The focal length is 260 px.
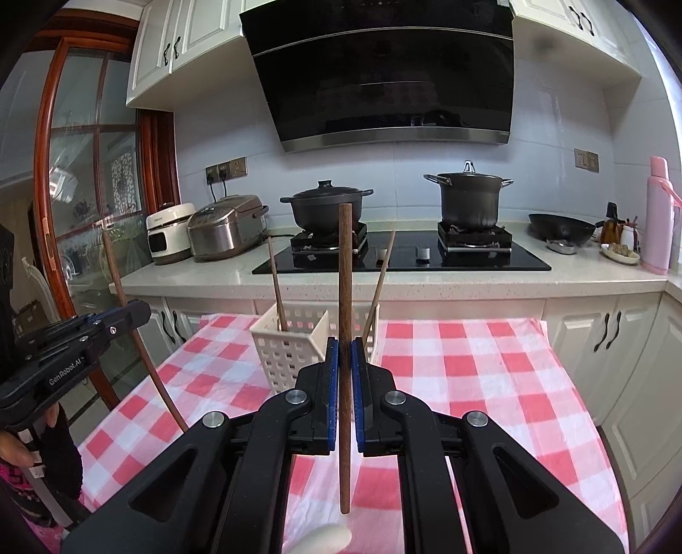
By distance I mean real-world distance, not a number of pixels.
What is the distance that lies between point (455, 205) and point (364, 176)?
18.21 inches

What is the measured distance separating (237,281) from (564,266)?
87.8 centimetres

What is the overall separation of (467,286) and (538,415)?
11.83 inches

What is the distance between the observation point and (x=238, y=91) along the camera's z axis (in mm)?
956

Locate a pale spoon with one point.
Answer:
(325, 539)

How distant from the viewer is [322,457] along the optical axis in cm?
27.4

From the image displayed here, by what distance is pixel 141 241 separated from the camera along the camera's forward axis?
1233mm

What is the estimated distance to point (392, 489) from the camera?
22.1 centimetres

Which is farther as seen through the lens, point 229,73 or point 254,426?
point 229,73

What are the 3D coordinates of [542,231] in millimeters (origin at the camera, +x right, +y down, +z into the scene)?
(741, -187, 755)

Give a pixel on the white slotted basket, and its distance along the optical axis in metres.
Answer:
(290, 349), 0.297 metres

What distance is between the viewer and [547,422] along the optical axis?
9.61 inches

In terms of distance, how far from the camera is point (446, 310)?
1.776ft

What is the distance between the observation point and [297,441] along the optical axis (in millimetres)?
66

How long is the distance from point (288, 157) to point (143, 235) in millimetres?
1017

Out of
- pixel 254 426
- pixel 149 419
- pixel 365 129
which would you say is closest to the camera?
pixel 254 426

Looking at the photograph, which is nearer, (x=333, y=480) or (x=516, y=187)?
(x=333, y=480)

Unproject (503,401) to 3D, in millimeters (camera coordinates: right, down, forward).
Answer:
(239, 177, 309)

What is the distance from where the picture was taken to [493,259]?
61.0 centimetres
